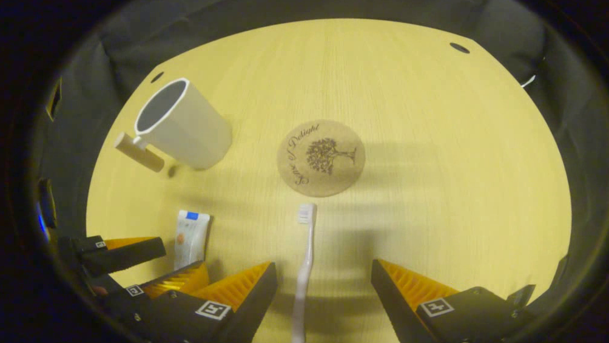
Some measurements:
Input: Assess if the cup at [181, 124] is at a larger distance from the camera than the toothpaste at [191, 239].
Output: no
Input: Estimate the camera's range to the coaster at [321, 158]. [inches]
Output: 8
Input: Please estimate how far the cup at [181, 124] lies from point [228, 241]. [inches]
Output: 6
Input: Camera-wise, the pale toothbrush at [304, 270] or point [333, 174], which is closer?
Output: pale toothbrush at [304, 270]
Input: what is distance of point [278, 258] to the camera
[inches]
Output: 7
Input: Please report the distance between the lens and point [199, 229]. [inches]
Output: 8
